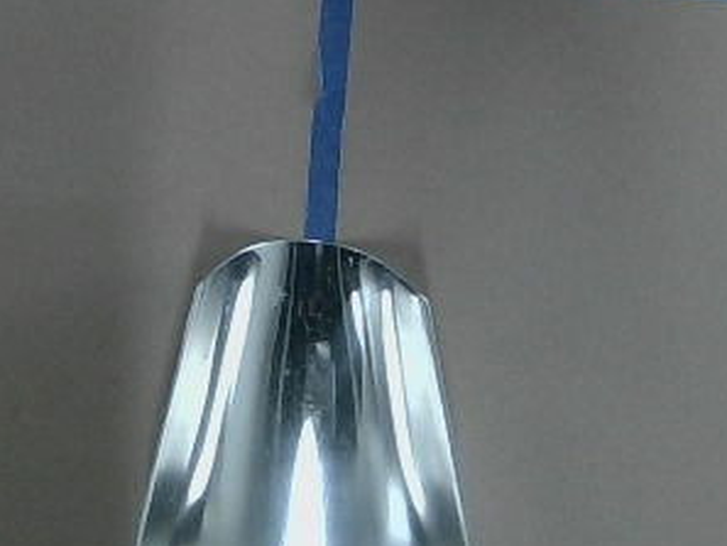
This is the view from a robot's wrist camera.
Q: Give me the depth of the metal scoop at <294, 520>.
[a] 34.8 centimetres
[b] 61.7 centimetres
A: [a] 34.8 centimetres
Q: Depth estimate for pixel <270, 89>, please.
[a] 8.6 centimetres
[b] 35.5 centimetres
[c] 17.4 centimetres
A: [b] 35.5 centimetres
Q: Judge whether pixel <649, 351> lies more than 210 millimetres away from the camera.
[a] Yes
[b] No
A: [a] Yes
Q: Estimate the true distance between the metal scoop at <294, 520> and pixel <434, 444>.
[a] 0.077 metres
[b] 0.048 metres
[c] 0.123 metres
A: [b] 0.048 metres
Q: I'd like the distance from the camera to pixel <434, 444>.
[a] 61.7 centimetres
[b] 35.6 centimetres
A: [b] 35.6 centimetres
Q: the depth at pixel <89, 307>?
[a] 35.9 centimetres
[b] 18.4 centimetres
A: [a] 35.9 centimetres
